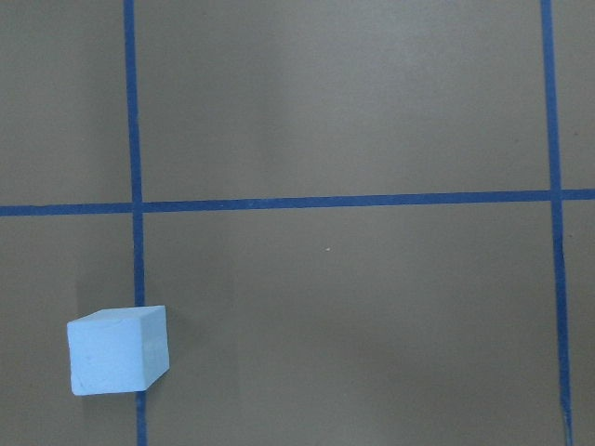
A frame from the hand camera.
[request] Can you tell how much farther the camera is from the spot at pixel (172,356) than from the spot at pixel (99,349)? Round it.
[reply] 6 cm
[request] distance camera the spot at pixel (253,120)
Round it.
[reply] 41 cm
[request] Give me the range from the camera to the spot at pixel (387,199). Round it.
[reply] 40 cm
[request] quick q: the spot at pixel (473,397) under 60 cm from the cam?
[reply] Yep
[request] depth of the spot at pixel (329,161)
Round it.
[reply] 41 cm
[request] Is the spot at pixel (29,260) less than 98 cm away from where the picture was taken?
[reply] Yep
